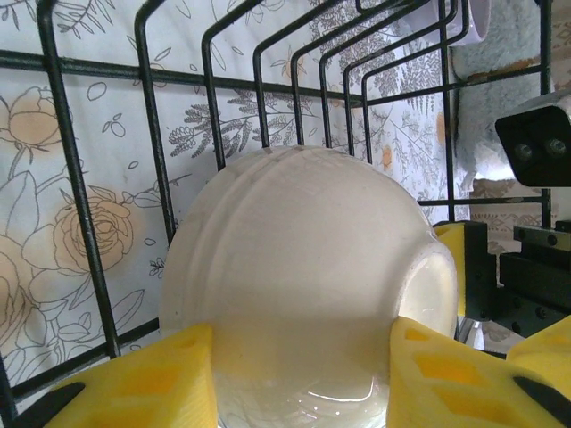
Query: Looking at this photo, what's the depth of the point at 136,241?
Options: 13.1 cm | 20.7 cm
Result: 13.1 cm
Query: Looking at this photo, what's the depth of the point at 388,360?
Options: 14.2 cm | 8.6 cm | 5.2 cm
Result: 8.6 cm
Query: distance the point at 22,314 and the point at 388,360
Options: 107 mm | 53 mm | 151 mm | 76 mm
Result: 107 mm
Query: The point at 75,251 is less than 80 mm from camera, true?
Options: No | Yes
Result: No
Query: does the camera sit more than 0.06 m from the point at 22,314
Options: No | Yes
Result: Yes
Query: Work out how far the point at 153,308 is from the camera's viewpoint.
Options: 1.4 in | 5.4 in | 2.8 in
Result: 5.4 in
